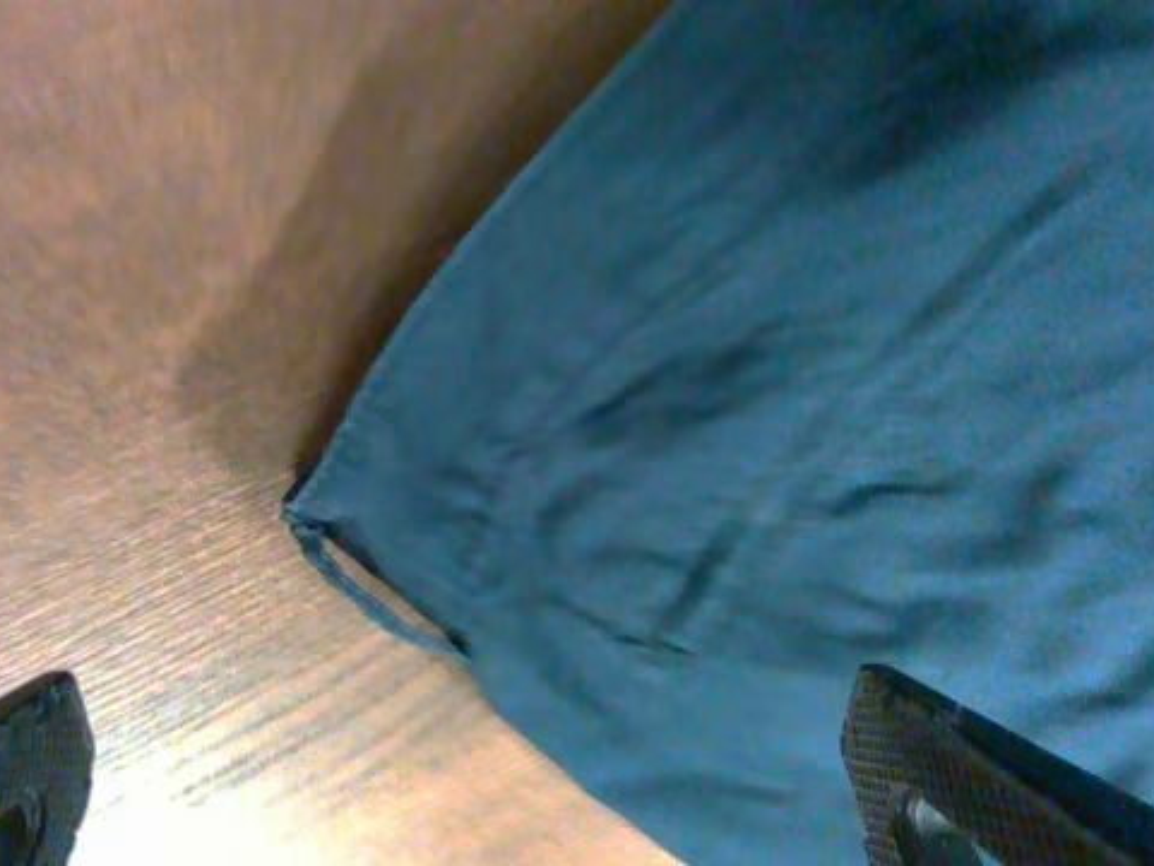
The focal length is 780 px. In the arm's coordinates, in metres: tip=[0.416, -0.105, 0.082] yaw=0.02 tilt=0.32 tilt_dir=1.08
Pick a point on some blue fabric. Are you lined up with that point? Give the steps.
Blue fabric: pixel (794, 419)
Spot straight below the gripper: (410, 515)
Offset right in the picture ≈ 0.093 m
Offset up in the picture ≈ 0.021 m
Picture right, in the arm's axes = (cos(yaw), sin(yaw)) = (cos(0.02), sin(0.02)) = (1.000, 0.020)
Picture up, in the arm's axes = (-sin(yaw), cos(yaw)) = (-0.020, 1.000)
Move = offset right · picture right + offset up · picture up = 0.093 · (1.000, 0.020) + 0.021 · (-0.020, 1.000) = (0.093, 0.023) m
Goal = tip + move = (0.416, -0.105) + (0.093, 0.023) = (0.509, -0.082) m
Distance to move = √(0.093² + 0.023²) = 0.096 m
Lined up (within 0.02 m)? 0.096 ≥ 0.02, so no
